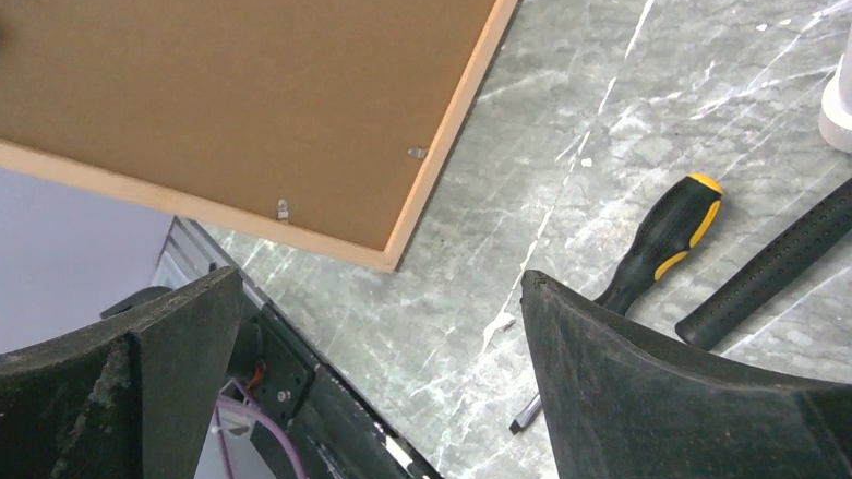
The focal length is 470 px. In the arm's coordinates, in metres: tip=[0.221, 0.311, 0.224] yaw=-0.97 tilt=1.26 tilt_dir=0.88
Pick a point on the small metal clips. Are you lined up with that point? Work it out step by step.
Small metal clips: pixel (283, 211)
Where the gripper would land if it went straight down: (609, 318)
Gap right in the image ~ -0.186 m
Gap up in the image ~ 0.081 m
Image right, in the arm's axes = (cos(yaw), sin(yaw)) = (cos(-0.97), sin(-0.97)) = (0.565, -0.825)
Image up, in the arm's axes = (-sin(yaw), cos(yaw)) = (0.825, 0.565)
Move = gap right * image right + gap up * image up = -0.186 * (0.565, -0.825) + 0.081 * (0.825, 0.565) = (-0.038, 0.199) m
Goal = tip + move = (0.221, 0.311) + (-0.038, 0.199) = (0.183, 0.510) m
Length of the move = sqrt((-0.038)**2 + 0.199**2) = 0.203 m
Lined up (within 0.02 m)? 0.203 >= 0.02, so no
